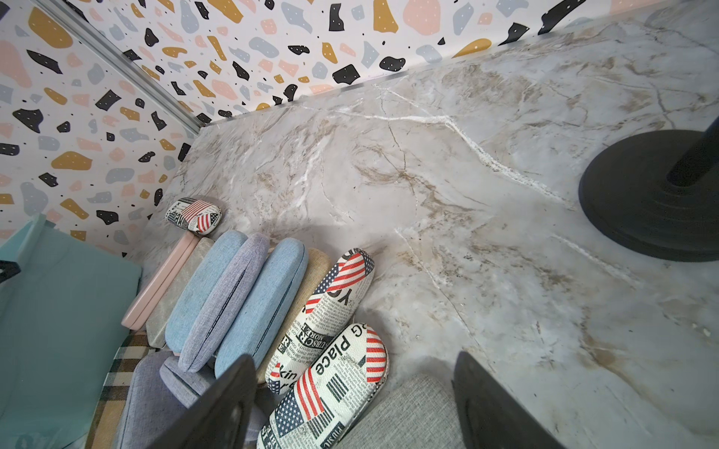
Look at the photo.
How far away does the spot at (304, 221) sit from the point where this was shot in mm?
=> 392 millimeters
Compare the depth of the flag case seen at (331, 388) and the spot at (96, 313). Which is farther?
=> The spot at (96, 313)
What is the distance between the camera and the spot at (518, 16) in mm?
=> 364 millimeters
